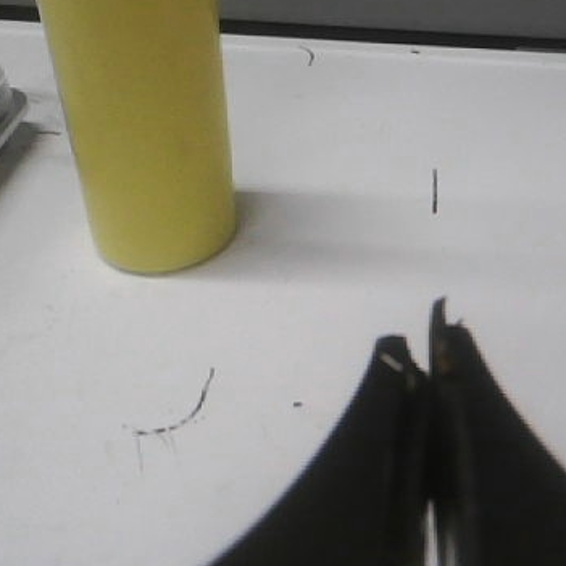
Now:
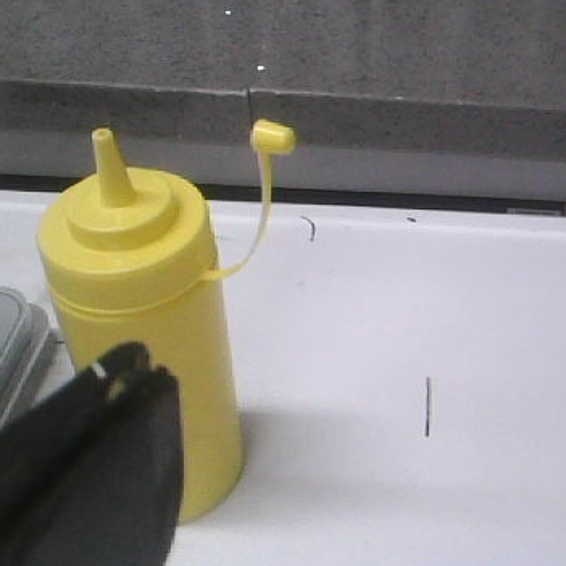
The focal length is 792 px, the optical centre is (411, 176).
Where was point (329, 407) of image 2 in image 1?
[329, 189]
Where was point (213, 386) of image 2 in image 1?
[204, 92]
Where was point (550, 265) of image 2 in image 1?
[563, 87]
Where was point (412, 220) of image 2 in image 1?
[416, 52]
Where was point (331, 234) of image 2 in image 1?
[330, 61]
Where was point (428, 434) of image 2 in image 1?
[435, 212]
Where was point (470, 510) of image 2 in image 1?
[483, 270]
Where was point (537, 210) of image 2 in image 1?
[548, 47]
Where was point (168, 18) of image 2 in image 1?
out of view
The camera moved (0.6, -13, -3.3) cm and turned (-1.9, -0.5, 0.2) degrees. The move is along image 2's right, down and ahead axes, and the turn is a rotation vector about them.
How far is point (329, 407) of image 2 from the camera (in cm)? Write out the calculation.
Match in image 1: (329, 189)
Lens distortion: small
With the camera's turn undone = (329, 189) rotated by (1.9, 0.5, -0.2) degrees = (336, 163)
Disparity in y = 163 − 407 = -244 px
Pixels from centre = 163 − 176 = -13 px
Depth = (focal length × move down − pixels from centre × move ahead) / disparity = (792 × (-13) − (-13) × (-3.3)) / (-244) = (-10296 − 42.9) / (-244) = -10338.9 / (-244) = 42.4 cm
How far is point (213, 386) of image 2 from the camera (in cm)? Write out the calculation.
Match in image 1: (204, 92)
Lens distortion: small
With the camera's turn undone = (204, 92) rotated by (1.9, 0.5, -0.2) degrees = (210, 66)
Disparity in y = 66 − 386 = -320 px
Pixels from centre = 66 − 176 = -110 px
Depth = (focal length × move down − pixels from centre × move ahead) / disparity = (792 × (-13) − (-110) × (-3.3)) / (-320) = (-10296 − 363) / (-320) = -10659 / (-320) = 33.3 cm
